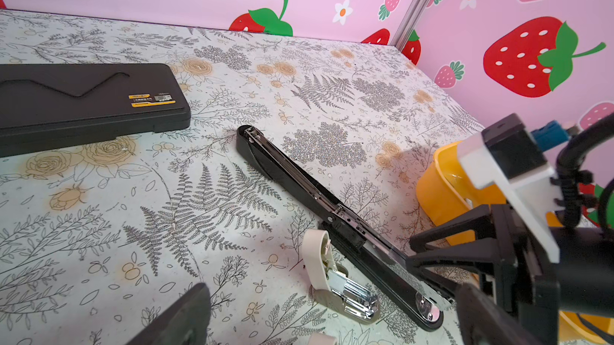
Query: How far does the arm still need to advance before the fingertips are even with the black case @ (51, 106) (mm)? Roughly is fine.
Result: around 161 millimeters
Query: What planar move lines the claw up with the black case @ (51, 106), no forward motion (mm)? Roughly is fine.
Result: 252 millimeters left, 22 millimeters up
